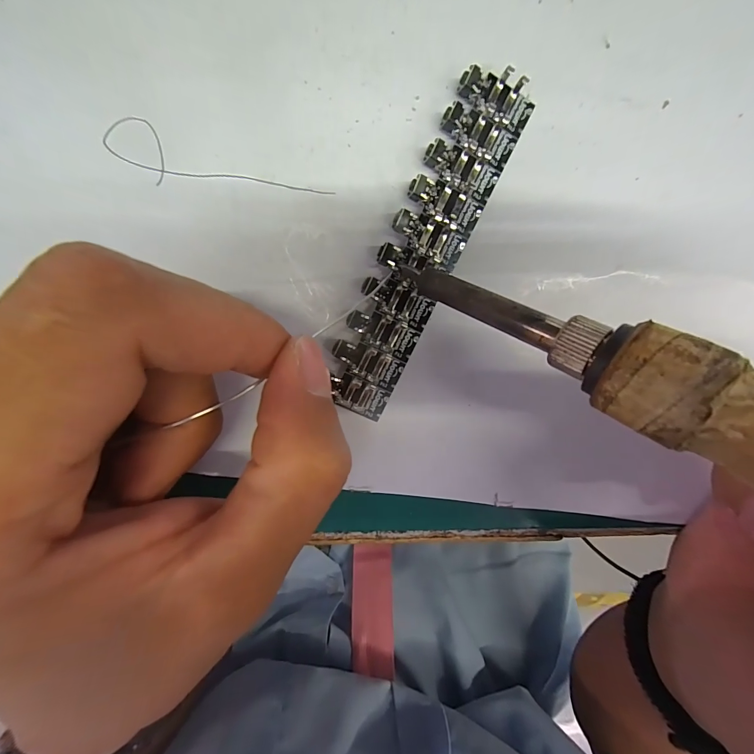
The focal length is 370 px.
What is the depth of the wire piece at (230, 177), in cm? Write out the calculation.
Endpoints: (127, 116), (333, 195)
Physical span ≈ 6.6 cm
Span in pixels = √((333 - 127)² + (195 - 116)²) = 221 px
Depth = focal length × physical span / span in pixels = 370 × 6.6 / 221 = 11.0 cm
